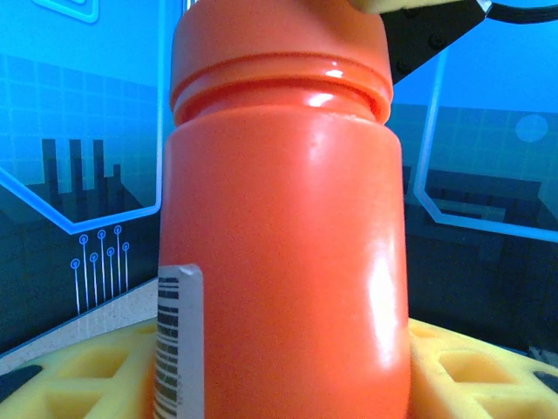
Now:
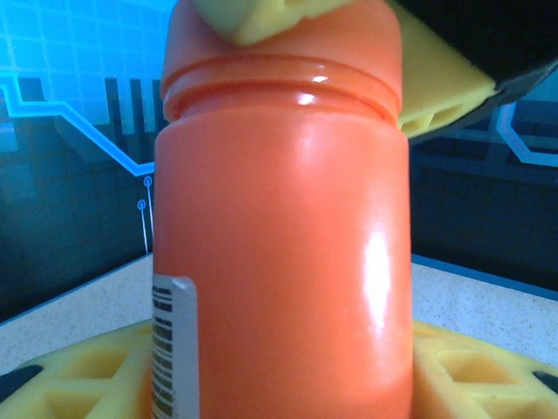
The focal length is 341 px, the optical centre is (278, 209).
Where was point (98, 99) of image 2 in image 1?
[34, 160]
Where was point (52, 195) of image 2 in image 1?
out of view
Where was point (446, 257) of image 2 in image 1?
hidden
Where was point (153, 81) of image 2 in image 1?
[94, 141]
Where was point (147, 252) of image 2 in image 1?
[79, 313]
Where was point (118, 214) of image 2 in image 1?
[47, 275]
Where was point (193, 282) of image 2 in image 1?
moved
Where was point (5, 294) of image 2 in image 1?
out of view
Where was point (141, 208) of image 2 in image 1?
[75, 267]
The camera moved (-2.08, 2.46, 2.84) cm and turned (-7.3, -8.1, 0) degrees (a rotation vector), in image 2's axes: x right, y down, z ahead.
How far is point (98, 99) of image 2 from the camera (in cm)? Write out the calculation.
Same point in image 1: (34, 160)
Lens distortion: small
Without the rotation = (34, 160) rotated by (7.3, 8.1, 0) degrees = (96, 121)
Disparity in y = 121 - 99 = 22 px
Pixels from centre = 121 - 209 = -88 px
Depth = (focal length · move down - pixels from centre · move ahead) / disparity = (341 · 2.46 - (-88) · 2.84) / 22 = (838.86 - (-249.92)) / 22 = 1088.78 / 22 = 49.5 cm
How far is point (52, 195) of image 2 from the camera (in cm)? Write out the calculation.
Same point in image 1: out of view, so can't triangulate
Estimated depth ≈ 46.9 cm
